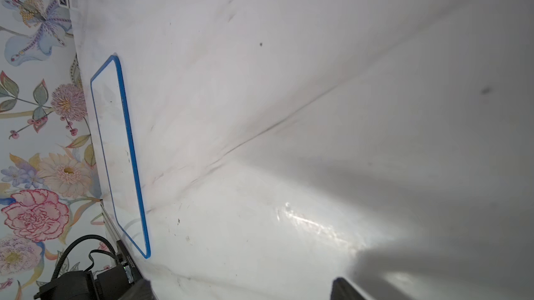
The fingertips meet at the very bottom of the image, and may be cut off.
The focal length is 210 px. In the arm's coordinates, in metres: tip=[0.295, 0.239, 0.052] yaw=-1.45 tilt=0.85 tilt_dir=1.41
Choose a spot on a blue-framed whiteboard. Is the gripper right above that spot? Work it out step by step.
Blue-framed whiteboard: at (112, 119)
Where the gripper would land: (300, 254)
Error right in the image ≈ -0.372 m
Error up in the image ≈ 0.070 m
Image right, in the arm's axes = (cos(yaw), sin(yaw)) = (cos(-1.45), sin(-1.45)) = (0.121, -0.993)
Image up, in the arm's axes = (-sin(yaw), cos(yaw)) = (0.993, 0.121)
Move = error right * image right + error up * image up = -0.372 * (0.121, -0.993) + 0.070 * (0.993, 0.121) = (0.024, 0.378) m
Target = tip + move = (0.295, 0.239) + (0.024, 0.378) = (0.319, 0.617) m
Distance to move = sqrt(0.024^2 + 0.378^2) = 0.379 m
Lined up (within 0.02 m)? 0.379 >= 0.02, so no
